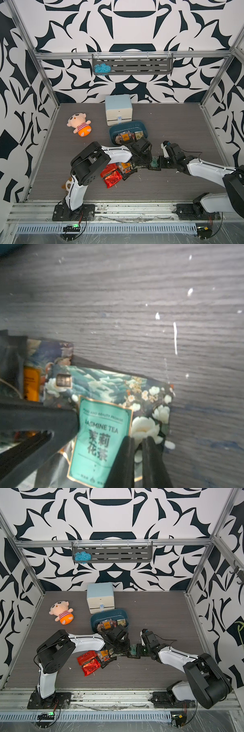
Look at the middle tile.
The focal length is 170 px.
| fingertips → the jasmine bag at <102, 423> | 3 centimeters. |
